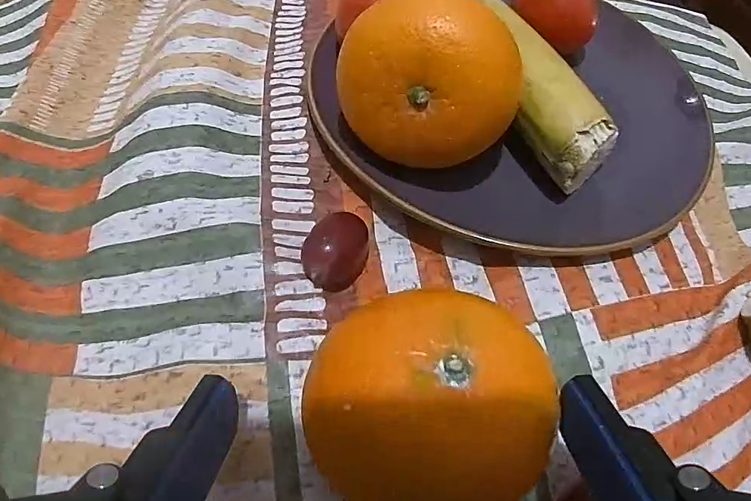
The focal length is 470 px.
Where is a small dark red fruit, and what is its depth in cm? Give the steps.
Location: (337, 244)
Edge pixels: (318, 286), (354, 214)
Size in pixels = √((354 - 318)² + (286 - 214)²) = 80 px
True size ≈ 2.7 cm
Depth = focal length · true size / size in pixels = 470 · 2.7 / 80 = 15.9 cm
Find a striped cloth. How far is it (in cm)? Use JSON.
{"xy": [67, 213], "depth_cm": 16.1}
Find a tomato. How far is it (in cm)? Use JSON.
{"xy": [556, 4], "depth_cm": 19.6}
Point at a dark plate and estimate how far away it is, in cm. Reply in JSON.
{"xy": [497, 200], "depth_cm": 17.3}
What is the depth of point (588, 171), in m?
0.174
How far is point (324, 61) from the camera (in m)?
0.196
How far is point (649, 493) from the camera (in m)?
0.065
